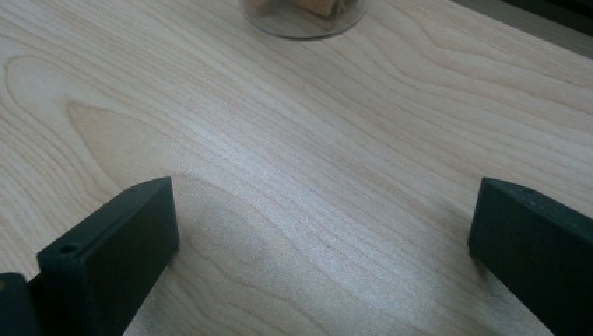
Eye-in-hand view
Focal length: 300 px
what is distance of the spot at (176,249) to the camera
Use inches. The camera is 3.6 inches from the spot at (176,249).
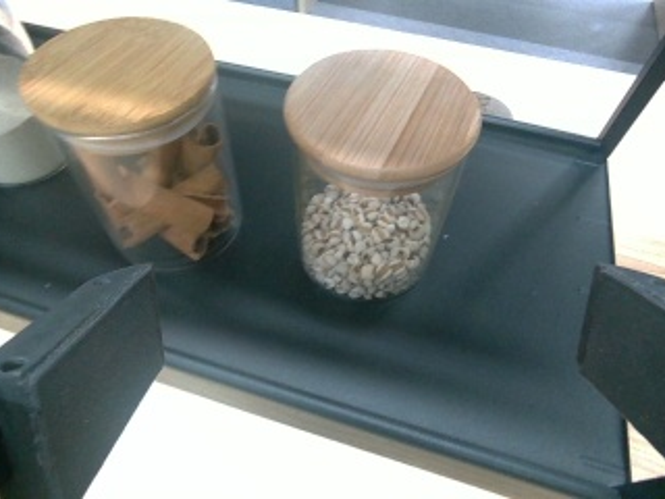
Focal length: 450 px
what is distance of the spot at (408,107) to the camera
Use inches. The camera is 6.1 inches from the spot at (408,107).
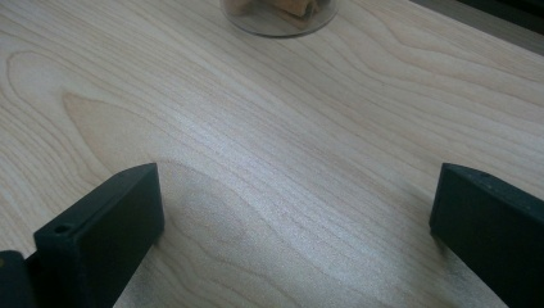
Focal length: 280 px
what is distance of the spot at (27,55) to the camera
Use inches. The camera is 5.3 inches from the spot at (27,55).
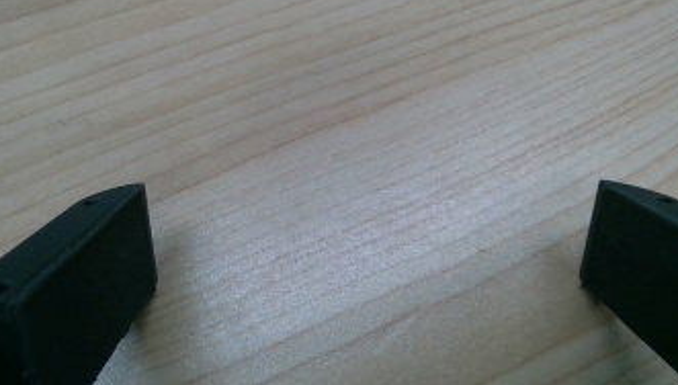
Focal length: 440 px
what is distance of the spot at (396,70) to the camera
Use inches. The camera is 4.7 inches from the spot at (396,70).
